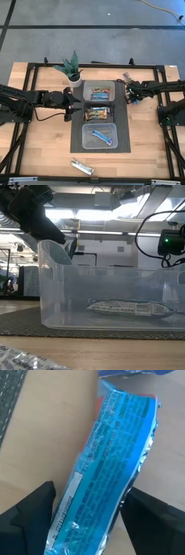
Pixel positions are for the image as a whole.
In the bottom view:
Which way must you shift to be aligned with the bright blue granola bar at (115, 469): left or right? Use a full sentence.
To reach the bright blue granola bar at (115, 469), the hand has to go right.

Which direction, up or down in its own view, must the hand go to point right at the bright blue granola bar at (115, 469)? Use a full sentence.
In image space, the end effector points at the bright blue granola bar at (115, 469) after moving up.

